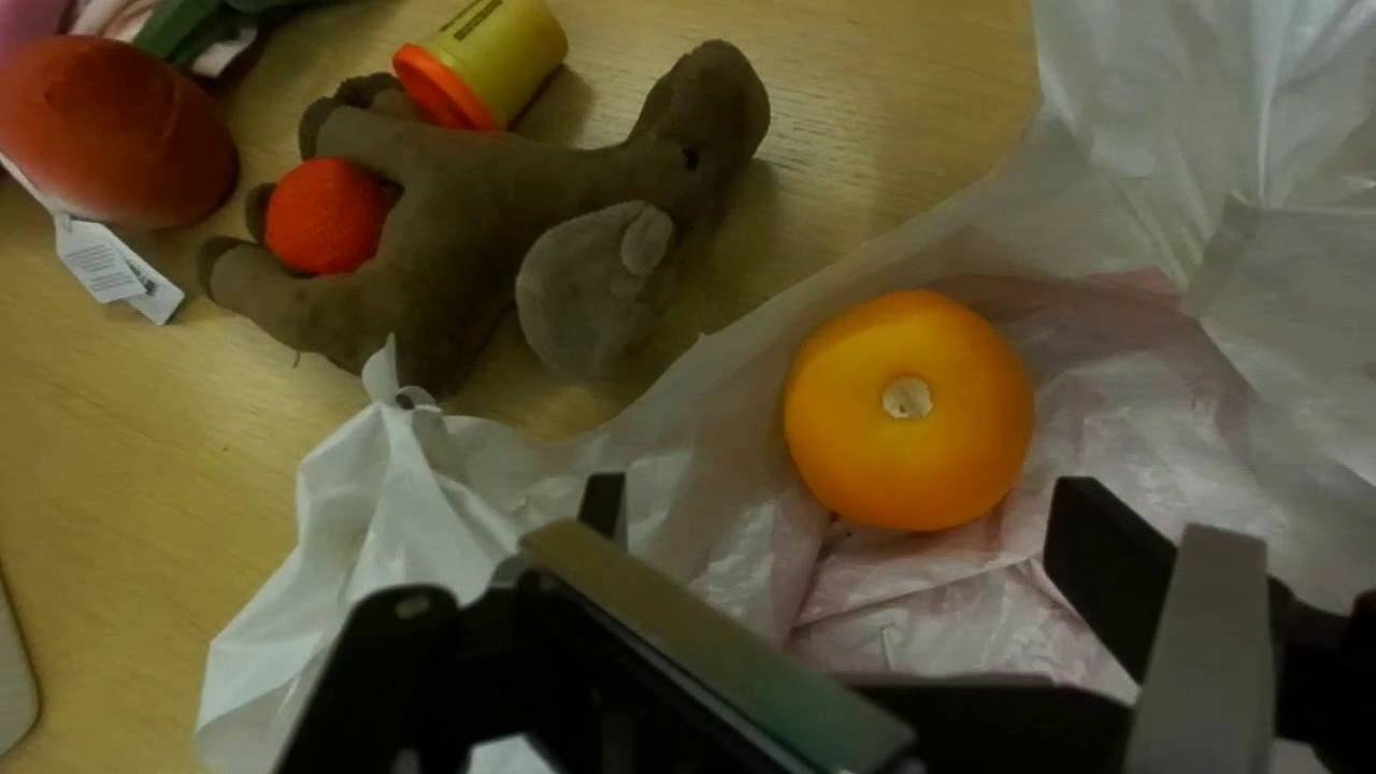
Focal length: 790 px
To grasp the orange-yellow round toy at x=909, y=420, what opening width is needed? No need to be exact. Reply in plain English. The width across the orange-yellow round toy at x=909, y=420 works out to 74 mm.
Depth comparison between the orange-yellow round toy at x=909, y=420 and the orange ball at x=327, y=205: which is farther? Reply in plain English. Between the orange-yellow round toy at x=909, y=420 and the orange ball at x=327, y=205, the object deeper in the scene is the orange ball.
How far off is the brown plush toy at x=561, y=216 from whoever took this picture? No need to be exact. Reply in plain English. In camera coordinates, the brown plush toy at x=561, y=216 has a depth of 265 mm.
How far would I have to move to get from the orange-yellow round toy at x=909, y=420 to the orange ball at x=327, y=205 in a straight line? No need to be exact. Reply in plain English. The estimated distance from the orange ball at x=327, y=205 to the orange-yellow round toy at x=909, y=420 is 213 mm.
